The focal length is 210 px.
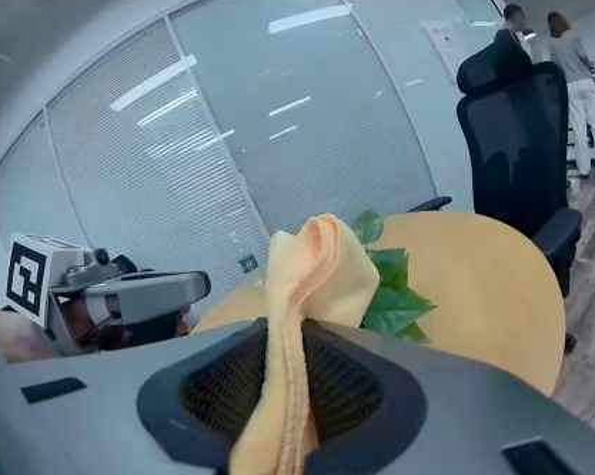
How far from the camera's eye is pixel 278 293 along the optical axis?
0.349 ft

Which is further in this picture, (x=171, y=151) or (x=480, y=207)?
(x=171, y=151)

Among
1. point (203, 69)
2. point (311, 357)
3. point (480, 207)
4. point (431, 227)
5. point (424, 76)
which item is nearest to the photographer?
point (311, 357)

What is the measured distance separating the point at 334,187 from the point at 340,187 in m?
0.034

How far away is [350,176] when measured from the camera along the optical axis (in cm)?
119.3

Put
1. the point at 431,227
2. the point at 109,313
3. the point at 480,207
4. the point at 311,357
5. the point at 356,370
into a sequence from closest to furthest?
the point at 356,370 < the point at 311,357 < the point at 109,313 < the point at 431,227 < the point at 480,207

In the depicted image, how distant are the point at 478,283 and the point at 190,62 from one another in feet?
5.150

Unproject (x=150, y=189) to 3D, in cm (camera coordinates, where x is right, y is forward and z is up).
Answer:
(-83.7, 105.3, 26.2)

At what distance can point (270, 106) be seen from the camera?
1.048 metres

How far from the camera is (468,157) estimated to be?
1.282m

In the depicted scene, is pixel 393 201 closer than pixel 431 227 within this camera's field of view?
No

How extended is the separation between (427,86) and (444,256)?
1.338 m

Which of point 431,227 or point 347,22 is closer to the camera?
point 431,227

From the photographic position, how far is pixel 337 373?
0.078 m

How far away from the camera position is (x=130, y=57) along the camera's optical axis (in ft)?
2.773

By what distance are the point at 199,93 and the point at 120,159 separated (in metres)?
0.611

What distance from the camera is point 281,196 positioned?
1.164 metres

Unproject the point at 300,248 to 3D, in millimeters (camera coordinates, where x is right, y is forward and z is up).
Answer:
(2, 114, -6)

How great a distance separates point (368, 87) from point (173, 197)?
4.350 feet

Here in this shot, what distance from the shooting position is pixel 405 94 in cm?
113.0

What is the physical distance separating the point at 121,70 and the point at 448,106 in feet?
7.204

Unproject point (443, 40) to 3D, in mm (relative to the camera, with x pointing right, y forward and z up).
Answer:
(1135, 1066, 1432)

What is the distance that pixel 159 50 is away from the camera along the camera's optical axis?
86.8 cm
